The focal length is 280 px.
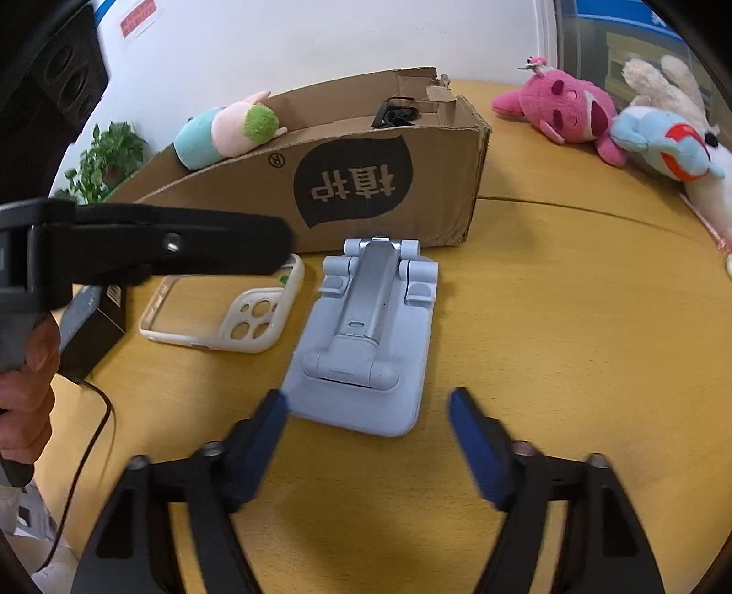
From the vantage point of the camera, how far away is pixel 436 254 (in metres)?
0.181

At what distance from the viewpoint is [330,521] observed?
10.1 cm

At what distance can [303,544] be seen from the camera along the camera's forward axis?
3.75 inches

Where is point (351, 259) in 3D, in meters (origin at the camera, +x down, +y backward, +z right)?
(-0.030, -0.162, -0.010)

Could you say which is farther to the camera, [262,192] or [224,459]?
[262,192]

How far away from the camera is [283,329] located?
16.6 cm

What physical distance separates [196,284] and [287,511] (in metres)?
0.192

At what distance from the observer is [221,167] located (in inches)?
5.12

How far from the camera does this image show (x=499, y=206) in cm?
20.2

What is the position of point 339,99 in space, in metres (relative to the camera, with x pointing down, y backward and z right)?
(-0.339, -0.353, -0.045)

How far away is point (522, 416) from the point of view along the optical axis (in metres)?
0.116

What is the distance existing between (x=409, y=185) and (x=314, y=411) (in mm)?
123

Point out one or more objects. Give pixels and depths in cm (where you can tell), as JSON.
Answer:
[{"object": "folded light-blue phone stand", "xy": [366, 334], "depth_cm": 12.8}, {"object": "cream phone case", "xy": [229, 311], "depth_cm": 17.9}, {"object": "black box", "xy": [92, 329]}, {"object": "cardboard box", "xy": [403, 183], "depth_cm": 13.8}]

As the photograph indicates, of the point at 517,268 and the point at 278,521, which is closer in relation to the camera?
the point at 278,521

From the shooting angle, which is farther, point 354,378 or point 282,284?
point 282,284

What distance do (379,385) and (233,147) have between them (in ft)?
1.356

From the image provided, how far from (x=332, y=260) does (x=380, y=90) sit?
357 mm

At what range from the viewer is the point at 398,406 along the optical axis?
0.383 feet
